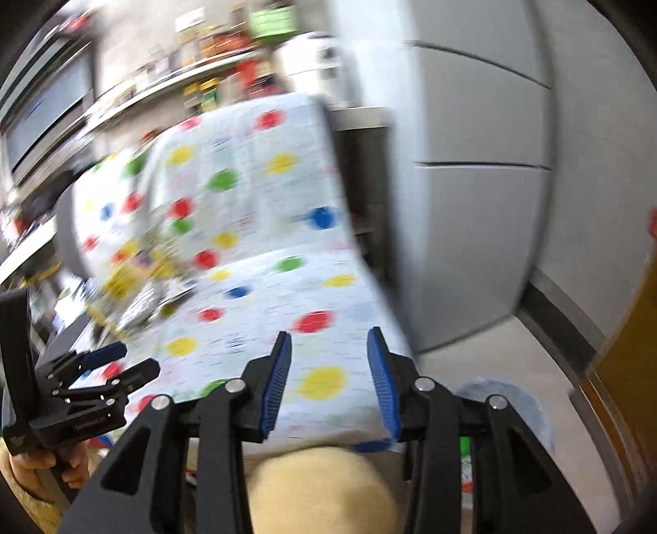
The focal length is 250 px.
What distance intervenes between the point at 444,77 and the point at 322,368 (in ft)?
1.86

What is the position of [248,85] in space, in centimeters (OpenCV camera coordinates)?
(-23.1, -55.5, 55.3)

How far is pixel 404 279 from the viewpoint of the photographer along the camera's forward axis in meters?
0.71

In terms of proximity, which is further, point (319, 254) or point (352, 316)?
point (319, 254)

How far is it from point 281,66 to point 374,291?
0.76 metres

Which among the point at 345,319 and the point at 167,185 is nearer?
the point at 345,319

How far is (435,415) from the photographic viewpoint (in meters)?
0.06

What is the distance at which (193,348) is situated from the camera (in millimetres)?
318

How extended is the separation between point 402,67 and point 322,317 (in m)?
0.53

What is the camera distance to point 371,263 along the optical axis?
762 millimetres

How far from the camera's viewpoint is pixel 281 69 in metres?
0.59

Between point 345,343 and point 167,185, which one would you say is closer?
point 345,343

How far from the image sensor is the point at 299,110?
0.43 m

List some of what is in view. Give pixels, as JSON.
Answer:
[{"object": "shelf", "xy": [173, 81]}]

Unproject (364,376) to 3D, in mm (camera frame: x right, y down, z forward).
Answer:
(39, 105, 252)

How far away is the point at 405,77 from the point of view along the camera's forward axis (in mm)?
393

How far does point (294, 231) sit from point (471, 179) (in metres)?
0.42

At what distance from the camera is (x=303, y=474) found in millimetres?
175
